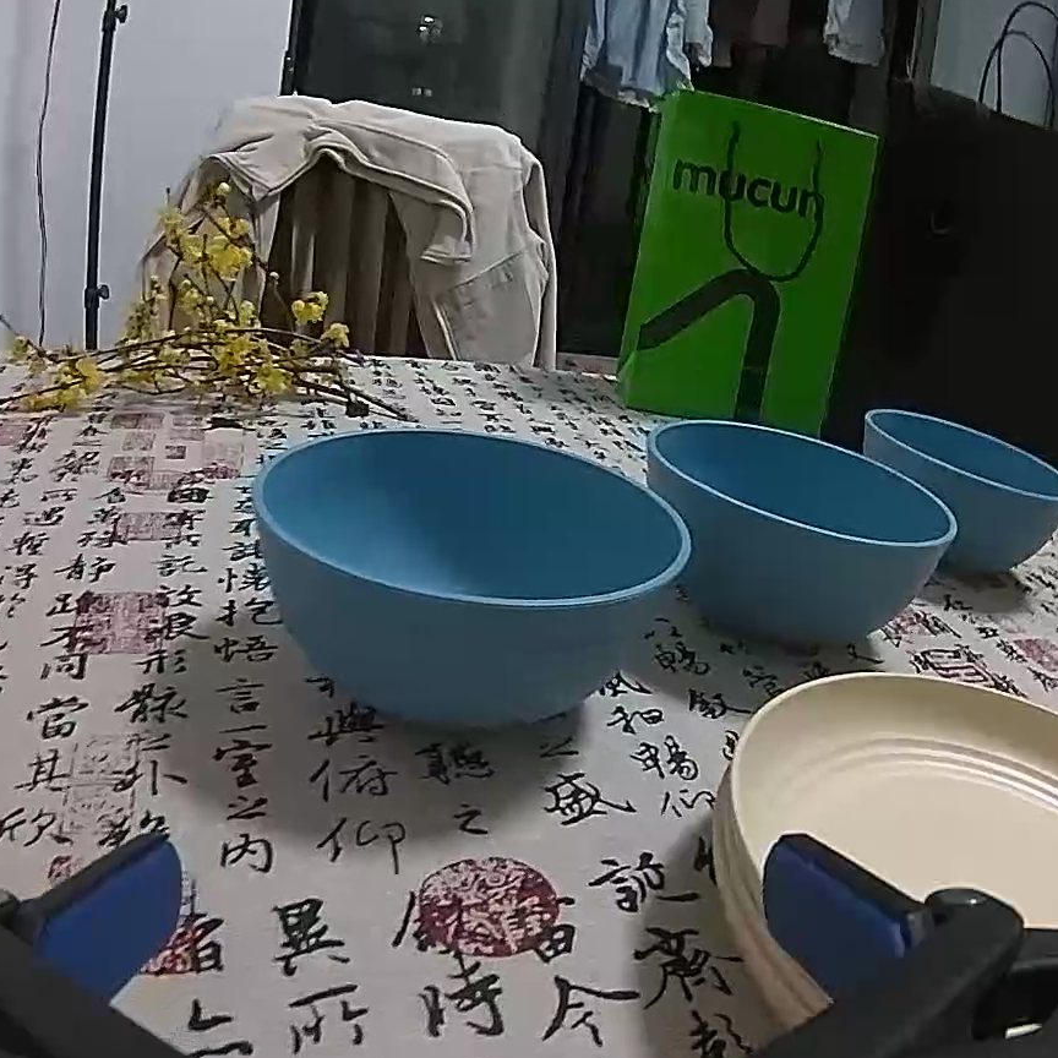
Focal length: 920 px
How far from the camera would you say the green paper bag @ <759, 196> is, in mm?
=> Somewhere near 658 mm.
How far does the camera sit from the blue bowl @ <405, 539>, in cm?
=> It's about 38 cm away.
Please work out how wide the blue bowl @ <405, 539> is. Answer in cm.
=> I'd estimate 12 cm.
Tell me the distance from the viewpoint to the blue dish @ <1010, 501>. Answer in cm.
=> Somewhere near 46 cm.
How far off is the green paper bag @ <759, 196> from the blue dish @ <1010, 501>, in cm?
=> It's about 34 cm.
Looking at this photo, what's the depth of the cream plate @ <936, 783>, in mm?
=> The depth is 302 mm.
